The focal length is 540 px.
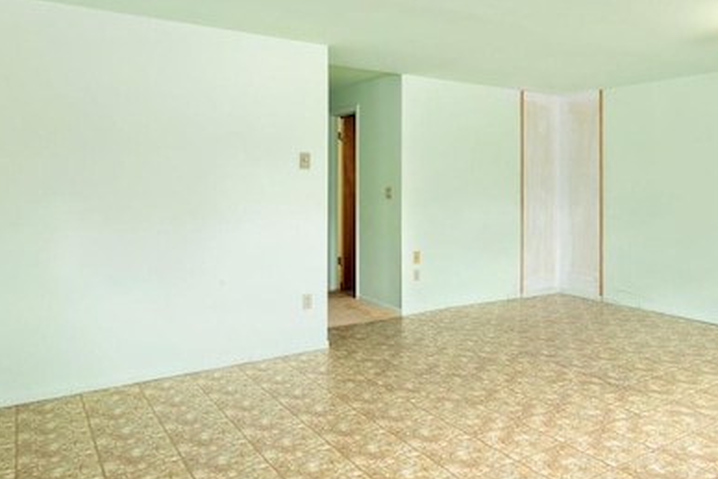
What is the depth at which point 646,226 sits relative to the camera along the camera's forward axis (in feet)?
17.6

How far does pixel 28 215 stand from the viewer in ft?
11.7

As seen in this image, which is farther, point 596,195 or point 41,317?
point 596,195

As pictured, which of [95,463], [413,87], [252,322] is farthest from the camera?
[413,87]

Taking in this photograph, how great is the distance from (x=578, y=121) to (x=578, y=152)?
37 centimetres

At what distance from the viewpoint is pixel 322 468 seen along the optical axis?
2.65 metres

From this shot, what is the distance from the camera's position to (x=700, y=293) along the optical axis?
16.1 ft

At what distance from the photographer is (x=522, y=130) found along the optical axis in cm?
596

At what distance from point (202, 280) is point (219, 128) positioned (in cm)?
107

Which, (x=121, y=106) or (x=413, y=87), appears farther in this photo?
(x=413, y=87)

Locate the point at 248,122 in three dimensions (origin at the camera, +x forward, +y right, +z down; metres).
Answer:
(4.08, -0.78, -0.86)

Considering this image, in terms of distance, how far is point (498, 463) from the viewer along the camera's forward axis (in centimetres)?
257

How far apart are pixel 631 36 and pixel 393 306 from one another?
3.39 metres

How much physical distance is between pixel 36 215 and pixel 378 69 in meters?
2.94

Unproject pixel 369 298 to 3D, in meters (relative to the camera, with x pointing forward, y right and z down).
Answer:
(6.13, 0.15, 0.63)

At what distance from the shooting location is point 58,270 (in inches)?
143

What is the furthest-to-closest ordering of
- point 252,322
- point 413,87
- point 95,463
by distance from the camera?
point 413,87 > point 252,322 > point 95,463

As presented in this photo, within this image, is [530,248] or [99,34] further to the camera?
[530,248]

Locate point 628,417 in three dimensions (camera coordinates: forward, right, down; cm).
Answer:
(298, 152, 100)

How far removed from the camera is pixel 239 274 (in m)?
4.18

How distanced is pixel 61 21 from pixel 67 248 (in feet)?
4.54

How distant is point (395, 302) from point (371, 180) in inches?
52.8

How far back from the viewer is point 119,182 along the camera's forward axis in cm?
374
